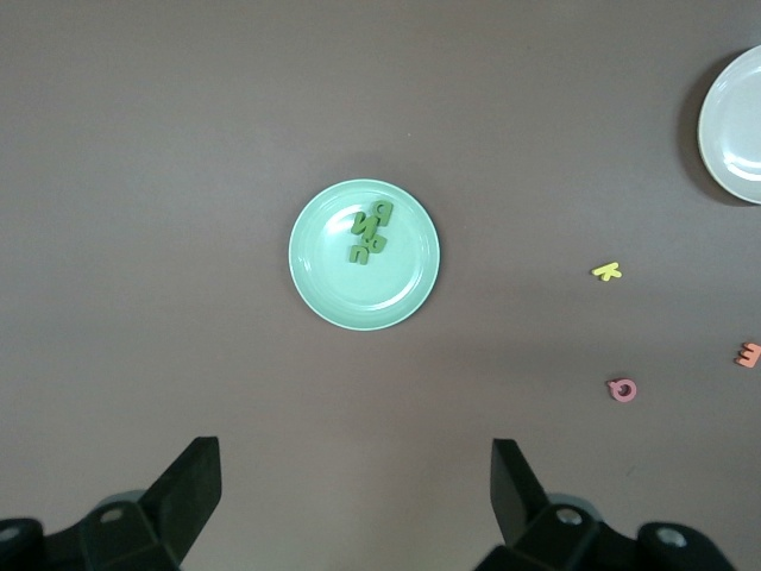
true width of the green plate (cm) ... 19.9
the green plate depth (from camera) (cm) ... 63.9
